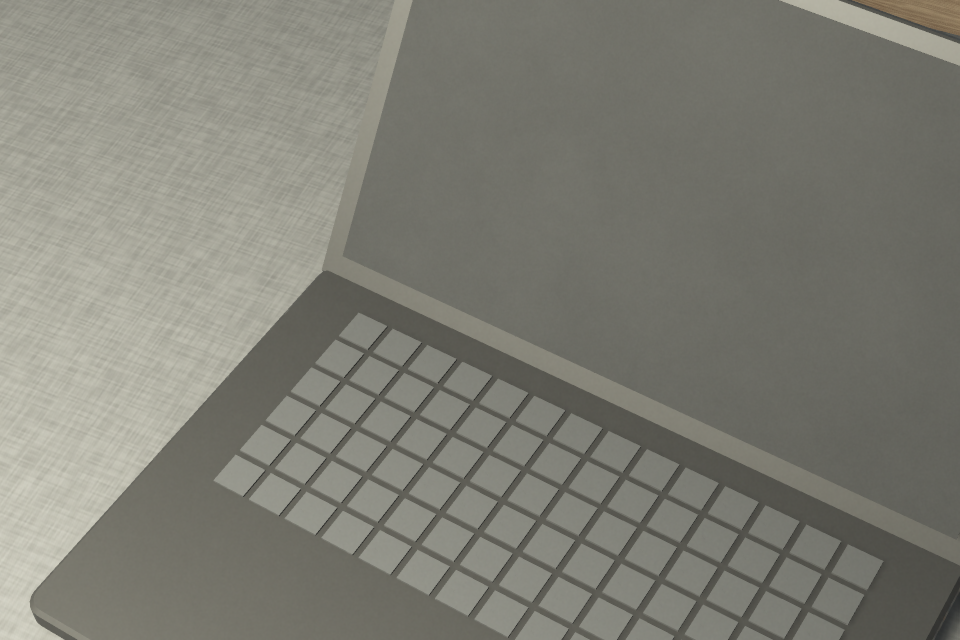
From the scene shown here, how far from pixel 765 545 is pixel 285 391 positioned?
0.223 meters

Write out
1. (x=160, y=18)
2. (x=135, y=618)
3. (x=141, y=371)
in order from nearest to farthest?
(x=135, y=618) → (x=141, y=371) → (x=160, y=18)

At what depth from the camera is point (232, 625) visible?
74.1 centimetres

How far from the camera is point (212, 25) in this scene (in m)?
1.001

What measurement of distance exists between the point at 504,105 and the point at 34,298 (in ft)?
0.818

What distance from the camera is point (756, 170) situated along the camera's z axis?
760 millimetres

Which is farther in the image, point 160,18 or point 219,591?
point 160,18

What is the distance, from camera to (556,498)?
778 millimetres

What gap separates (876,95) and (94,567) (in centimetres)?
37.5

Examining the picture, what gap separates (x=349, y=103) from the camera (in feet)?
3.142

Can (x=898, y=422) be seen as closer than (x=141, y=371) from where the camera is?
Yes

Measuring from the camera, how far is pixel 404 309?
0.849 m

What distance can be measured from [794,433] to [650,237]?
104 mm

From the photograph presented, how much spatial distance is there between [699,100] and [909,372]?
142 millimetres

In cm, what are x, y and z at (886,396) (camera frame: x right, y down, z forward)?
(16.8, 3.2, 75.2)

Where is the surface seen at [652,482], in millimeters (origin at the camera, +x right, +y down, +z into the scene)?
(74, 70, 781)

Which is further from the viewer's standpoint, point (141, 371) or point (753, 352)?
point (141, 371)

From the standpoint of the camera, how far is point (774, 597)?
0.743 metres

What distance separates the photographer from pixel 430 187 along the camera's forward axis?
0.832m

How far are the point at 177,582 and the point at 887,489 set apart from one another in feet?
0.976

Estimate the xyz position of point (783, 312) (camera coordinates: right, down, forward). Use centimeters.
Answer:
(12.7, -0.3, 76.6)

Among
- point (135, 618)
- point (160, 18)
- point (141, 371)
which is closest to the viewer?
point (135, 618)

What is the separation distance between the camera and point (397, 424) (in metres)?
0.804
